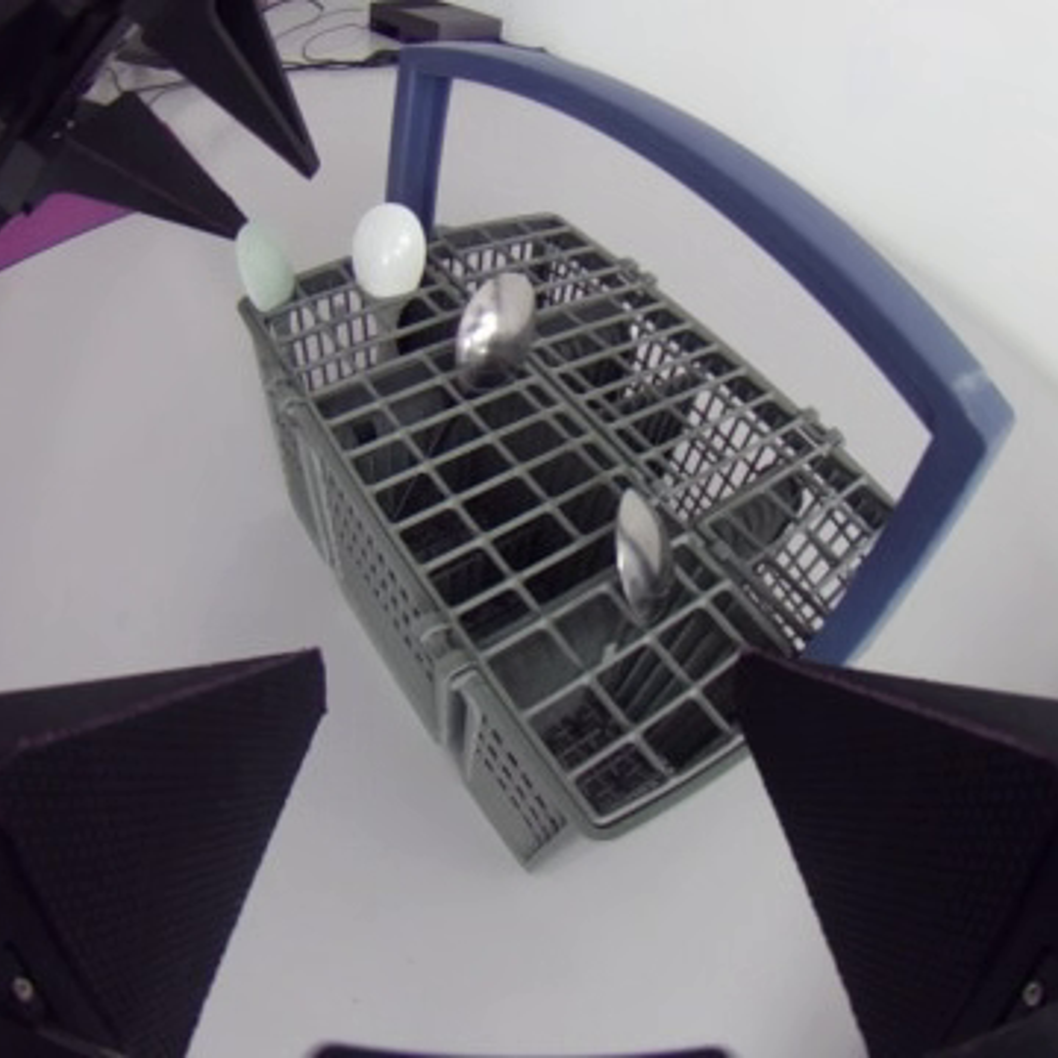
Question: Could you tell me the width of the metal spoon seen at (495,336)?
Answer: 2.2 cm

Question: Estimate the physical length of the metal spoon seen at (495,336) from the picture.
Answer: 3.2 cm

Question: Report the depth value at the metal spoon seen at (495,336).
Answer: 18.9 cm

